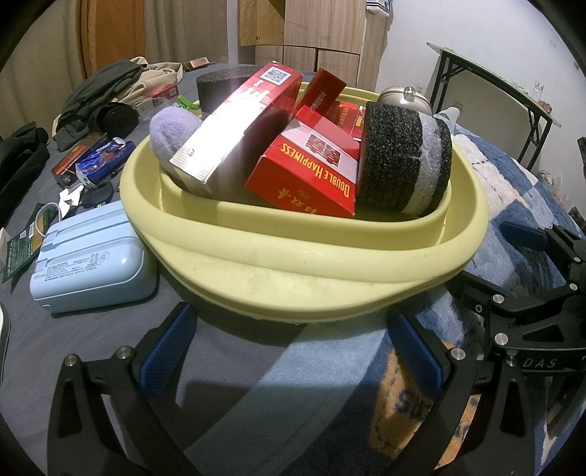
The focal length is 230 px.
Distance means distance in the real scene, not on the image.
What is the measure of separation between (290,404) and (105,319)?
4.60 inches

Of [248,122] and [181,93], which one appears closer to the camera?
[248,122]

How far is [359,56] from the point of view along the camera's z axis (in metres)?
1.188

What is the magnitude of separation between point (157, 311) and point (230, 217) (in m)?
0.071

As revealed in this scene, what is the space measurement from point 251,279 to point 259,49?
2348 mm

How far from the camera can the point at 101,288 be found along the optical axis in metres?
0.090

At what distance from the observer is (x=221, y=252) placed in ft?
0.234

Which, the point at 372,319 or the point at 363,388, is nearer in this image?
the point at 363,388

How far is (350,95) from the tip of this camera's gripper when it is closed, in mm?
242

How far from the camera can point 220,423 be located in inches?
2.97

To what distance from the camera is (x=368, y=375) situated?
9.0cm

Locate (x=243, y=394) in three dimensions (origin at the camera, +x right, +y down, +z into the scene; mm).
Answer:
(-20, 71, 86)

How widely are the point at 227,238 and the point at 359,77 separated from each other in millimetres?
1875

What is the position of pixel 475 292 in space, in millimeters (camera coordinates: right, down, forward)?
(109, 29, 95)

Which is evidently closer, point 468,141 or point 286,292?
point 286,292

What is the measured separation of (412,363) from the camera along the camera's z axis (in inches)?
3.09

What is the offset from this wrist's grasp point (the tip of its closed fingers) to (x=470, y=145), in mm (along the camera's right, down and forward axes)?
(255, -169, 84)

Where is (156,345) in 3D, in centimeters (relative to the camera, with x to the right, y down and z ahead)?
(-5.1, 4.0, 7.1)

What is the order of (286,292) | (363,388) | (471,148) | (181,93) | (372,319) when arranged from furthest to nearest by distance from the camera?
(181,93), (471,148), (372,319), (363,388), (286,292)

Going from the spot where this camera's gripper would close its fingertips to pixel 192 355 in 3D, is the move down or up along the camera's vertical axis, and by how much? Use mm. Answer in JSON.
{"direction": "down", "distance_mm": 22}

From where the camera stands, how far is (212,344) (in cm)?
10.0

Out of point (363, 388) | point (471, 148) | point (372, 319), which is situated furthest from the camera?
point (471, 148)

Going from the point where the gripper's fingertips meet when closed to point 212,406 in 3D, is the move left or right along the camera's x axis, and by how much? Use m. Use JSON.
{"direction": "left", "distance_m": 0.035}

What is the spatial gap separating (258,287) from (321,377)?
0.060m

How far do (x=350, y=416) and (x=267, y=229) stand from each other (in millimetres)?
94

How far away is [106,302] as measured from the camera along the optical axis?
9.8cm

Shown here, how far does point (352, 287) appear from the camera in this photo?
6.7cm
